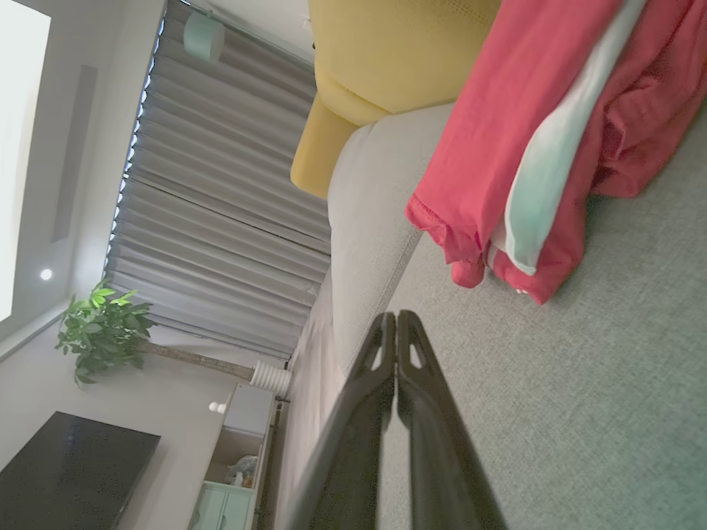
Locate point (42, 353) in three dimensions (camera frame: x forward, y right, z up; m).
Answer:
(3.056, -2.491, -0.716)

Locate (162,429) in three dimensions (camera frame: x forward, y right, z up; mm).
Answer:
(2777, -1435, -1243)

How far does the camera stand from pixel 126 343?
3.123 m

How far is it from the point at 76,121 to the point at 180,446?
259.3 centimetres

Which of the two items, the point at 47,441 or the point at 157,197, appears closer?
the point at 47,441

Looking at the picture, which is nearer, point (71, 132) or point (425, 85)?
point (425, 85)

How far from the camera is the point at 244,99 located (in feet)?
11.108

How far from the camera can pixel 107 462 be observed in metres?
2.311

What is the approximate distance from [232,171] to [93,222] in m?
1.325

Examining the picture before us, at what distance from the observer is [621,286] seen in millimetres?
136

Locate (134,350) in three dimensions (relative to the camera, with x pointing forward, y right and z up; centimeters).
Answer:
(322.9, -186.0, -73.8)

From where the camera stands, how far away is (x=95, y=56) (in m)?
2.944

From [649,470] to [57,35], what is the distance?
350.4cm

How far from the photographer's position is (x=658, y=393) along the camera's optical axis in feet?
0.356

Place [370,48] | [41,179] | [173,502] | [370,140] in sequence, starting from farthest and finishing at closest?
[41,179] → [173,502] → [370,140] → [370,48]

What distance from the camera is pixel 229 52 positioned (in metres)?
3.277

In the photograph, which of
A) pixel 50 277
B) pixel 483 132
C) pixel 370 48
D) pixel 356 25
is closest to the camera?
pixel 483 132

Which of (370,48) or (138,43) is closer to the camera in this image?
(370,48)

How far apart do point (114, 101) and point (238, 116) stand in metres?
0.967

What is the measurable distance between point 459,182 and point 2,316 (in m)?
3.808

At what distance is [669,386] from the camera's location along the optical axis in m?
0.106

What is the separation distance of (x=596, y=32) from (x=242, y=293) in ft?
13.134

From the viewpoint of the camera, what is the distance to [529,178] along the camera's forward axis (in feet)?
0.491
